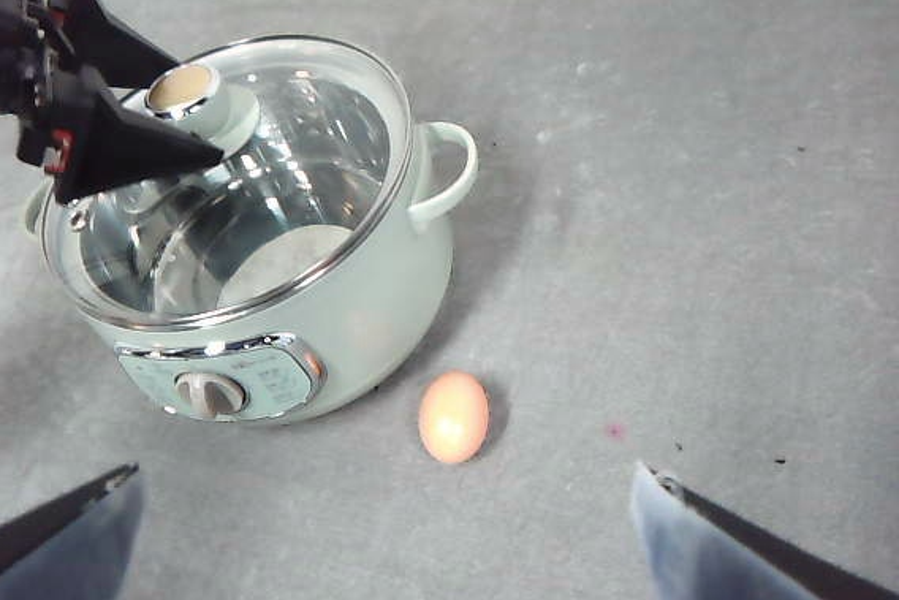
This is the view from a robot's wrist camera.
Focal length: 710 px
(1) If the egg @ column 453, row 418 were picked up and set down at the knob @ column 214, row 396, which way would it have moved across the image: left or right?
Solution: left
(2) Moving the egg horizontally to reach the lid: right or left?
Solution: left
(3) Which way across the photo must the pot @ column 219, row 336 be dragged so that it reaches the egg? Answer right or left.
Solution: right
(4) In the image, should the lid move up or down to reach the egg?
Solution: down
